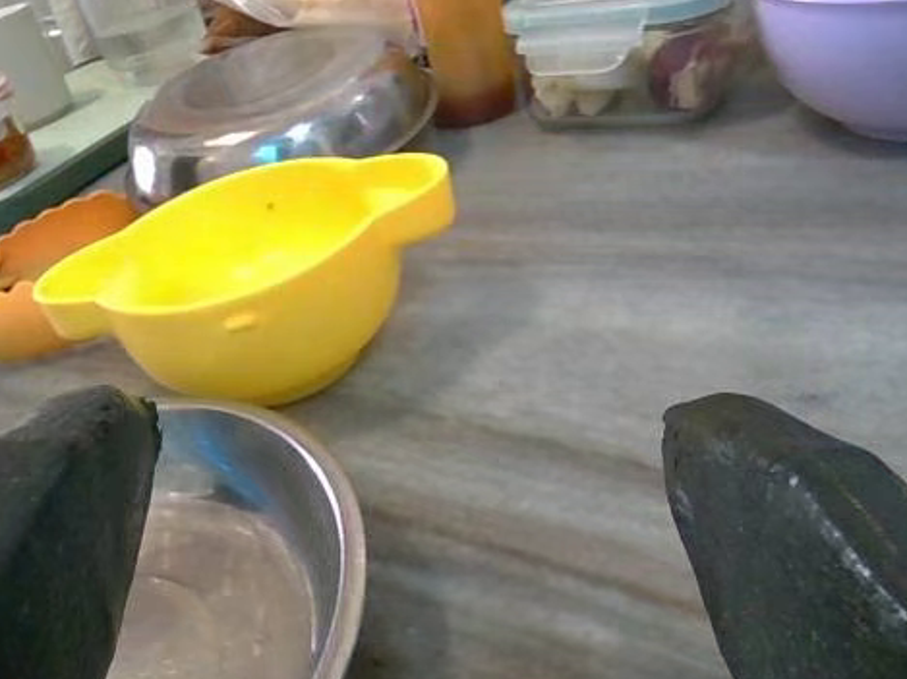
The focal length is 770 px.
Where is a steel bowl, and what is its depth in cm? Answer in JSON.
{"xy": [300, 91], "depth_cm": 37.9}
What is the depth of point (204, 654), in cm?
19.2
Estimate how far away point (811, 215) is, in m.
0.276
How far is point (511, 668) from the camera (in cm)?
16.6
